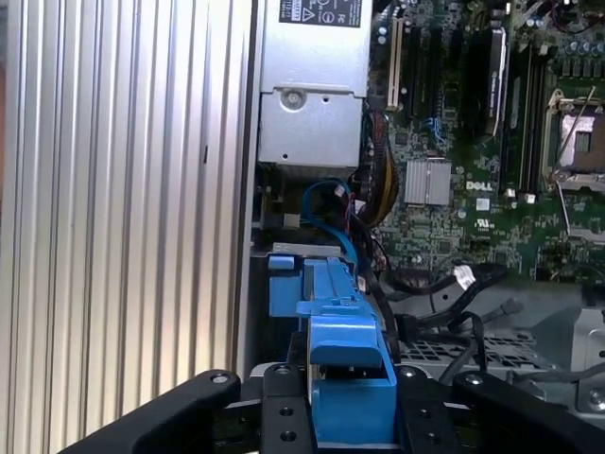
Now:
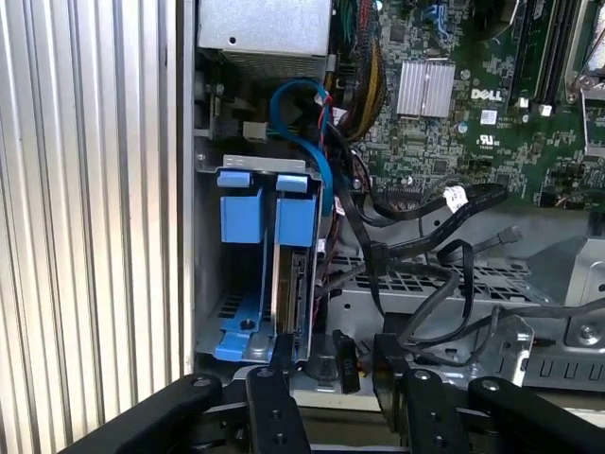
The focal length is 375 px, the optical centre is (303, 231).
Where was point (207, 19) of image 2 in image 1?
[267, 141]
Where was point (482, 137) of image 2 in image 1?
[479, 221]
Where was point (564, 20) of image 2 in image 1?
[535, 128]
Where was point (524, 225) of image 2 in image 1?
[524, 297]
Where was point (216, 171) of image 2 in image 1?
[266, 256]
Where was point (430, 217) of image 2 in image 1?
[442, 292]
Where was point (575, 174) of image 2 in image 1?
[563, 251]
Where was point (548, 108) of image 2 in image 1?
[532, 196]
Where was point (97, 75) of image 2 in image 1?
[146, 171]
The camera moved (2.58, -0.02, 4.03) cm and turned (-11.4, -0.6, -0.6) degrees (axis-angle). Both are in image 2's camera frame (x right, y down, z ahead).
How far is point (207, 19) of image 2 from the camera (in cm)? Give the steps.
In image 1: (267, 141)
Lens distortion: small
With the camera's turn undone = (267, 141) rotated by (11.4, 0.6, 0.6) degrees = (270, 57)
Disparity in x = 270 − 207 = 63 px
Pixels from centre = 270 − 303 = -33 px
Depth = (focal length × move right − pixels from centre × move ahead) / disparity = (375 × 2.58 − (-33) × 4.03) / 63 = (967.5 − (-132.99)) / 63 = 1100.49 / 63 = 17.5 cm
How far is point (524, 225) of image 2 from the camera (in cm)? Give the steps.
In image 1: (524, 297)
Lens distortion: small
With the camera's turn undone = (524, 297) rotated by (11.4, 0.6, 0.6) degrees = (526, 224)
Disparity in x = 526 − 524 = 2 px, too small to triangulate
Estimated depth ≈ 34.9 cm
